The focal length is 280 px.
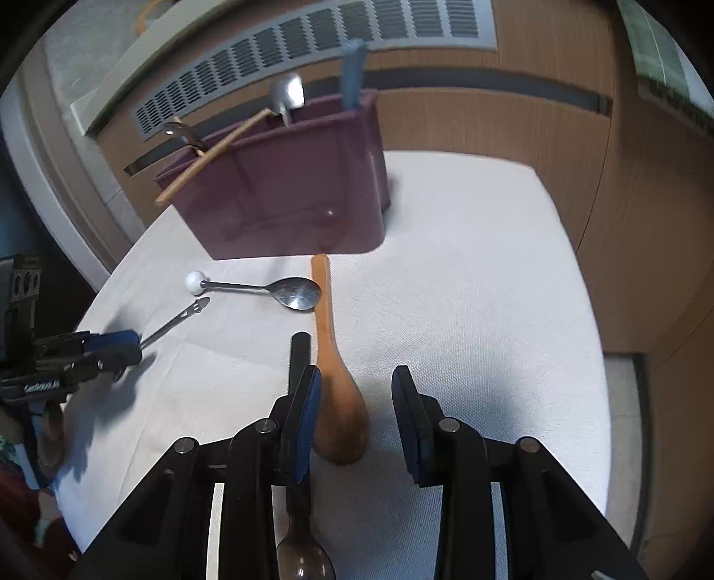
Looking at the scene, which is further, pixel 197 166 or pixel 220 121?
pixel 220 121

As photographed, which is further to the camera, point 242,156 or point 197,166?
point 242,156

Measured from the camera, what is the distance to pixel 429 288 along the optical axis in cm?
17.2

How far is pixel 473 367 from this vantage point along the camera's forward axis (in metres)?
0.133

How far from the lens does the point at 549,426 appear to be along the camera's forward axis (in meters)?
0.101

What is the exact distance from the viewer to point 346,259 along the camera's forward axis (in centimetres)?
20.5

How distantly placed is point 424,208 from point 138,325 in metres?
0.299

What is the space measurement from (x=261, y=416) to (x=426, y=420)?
0.100 metres

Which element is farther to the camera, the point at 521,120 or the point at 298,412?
the point at 521,120

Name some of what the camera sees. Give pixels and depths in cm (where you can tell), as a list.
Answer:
- slatted vent (313, 49)
- blue handle (354, 74): 10.3 cm
- wooden spoon (342, 415): 12.7 cm
- dark-handled spoon (299, 357): 15.6 cm
- maroon utensil holder (286, 196): 17.4 cm
- white cloth (469, 277): 17.0 cm

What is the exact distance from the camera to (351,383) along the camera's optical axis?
14.0 cm

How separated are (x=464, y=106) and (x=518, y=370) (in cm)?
27.6

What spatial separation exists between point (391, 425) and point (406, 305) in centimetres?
7.4

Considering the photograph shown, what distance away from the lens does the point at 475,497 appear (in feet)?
0.159

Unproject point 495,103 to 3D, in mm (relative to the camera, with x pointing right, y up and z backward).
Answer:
(153, 219, -213)

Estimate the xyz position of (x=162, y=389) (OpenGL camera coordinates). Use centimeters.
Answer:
(-14.4, -6.4, -16.3)

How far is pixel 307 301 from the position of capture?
6.93 inches

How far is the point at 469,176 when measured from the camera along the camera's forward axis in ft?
0.807
